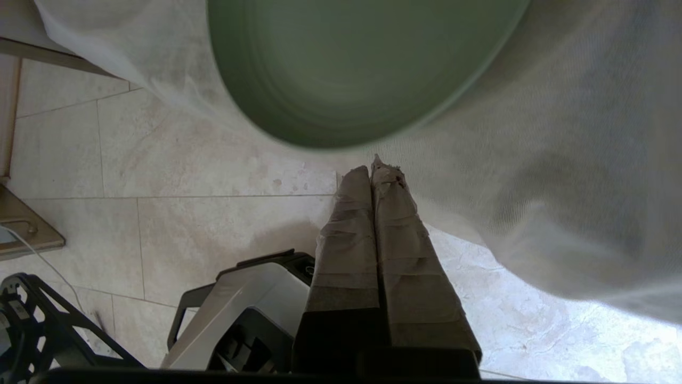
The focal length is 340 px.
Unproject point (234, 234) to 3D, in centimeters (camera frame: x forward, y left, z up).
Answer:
(90.9, 28.6, -11.1)

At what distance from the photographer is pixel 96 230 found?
1221mm

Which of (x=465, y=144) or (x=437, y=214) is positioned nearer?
(x=465, y=144)

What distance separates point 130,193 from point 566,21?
1246 mm

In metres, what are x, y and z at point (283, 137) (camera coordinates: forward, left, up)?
(0.194, 0.033, 0.031)

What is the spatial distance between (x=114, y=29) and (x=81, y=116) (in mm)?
1178

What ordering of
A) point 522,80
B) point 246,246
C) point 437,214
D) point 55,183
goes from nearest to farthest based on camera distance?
point 522,80 → point 437,214 → point 246,246 → point 55,183

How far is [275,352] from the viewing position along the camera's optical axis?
55.4 centimetres

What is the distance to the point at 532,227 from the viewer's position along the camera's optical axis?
0.550 ft

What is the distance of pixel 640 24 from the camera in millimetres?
126

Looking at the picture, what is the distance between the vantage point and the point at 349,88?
18.7cm

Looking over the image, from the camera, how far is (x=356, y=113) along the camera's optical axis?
183 millimetres

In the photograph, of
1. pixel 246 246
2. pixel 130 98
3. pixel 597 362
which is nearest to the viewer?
pixel 597 362

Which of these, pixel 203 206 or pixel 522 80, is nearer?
pixel 522 80

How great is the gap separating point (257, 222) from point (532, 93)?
2.585 ft

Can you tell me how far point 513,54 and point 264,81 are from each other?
14.1 centimetres

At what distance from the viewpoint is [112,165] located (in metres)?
1.141

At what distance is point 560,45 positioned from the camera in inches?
5.43

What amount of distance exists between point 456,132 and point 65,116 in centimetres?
154.9

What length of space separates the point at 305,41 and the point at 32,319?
54.4cm

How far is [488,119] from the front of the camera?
156 millimetres

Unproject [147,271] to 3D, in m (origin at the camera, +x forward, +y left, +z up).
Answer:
(1.097, 0.624, -0.252)
